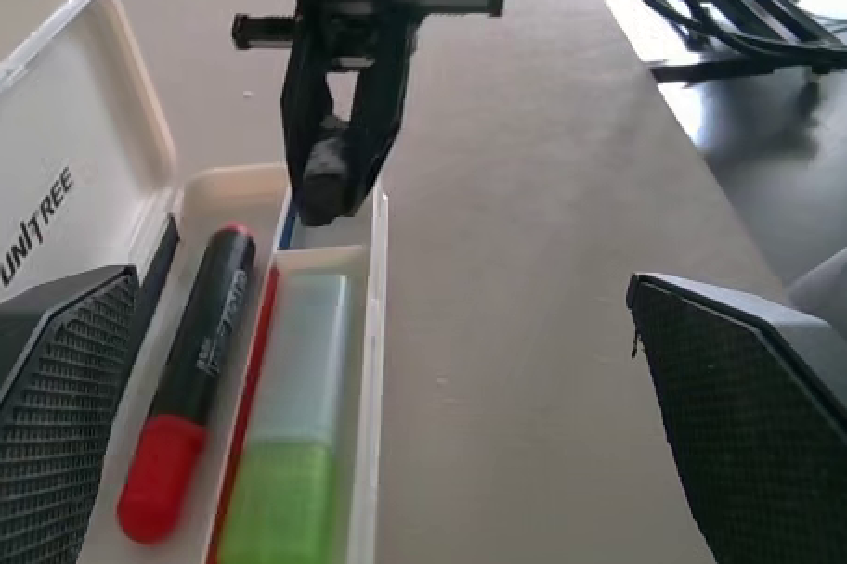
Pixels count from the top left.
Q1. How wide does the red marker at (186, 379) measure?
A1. 1.7cm

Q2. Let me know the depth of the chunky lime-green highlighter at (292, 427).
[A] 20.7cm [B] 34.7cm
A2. A

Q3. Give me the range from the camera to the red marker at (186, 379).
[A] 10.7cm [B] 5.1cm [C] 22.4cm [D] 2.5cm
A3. C

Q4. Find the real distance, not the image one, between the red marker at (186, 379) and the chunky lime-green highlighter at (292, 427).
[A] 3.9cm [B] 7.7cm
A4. A

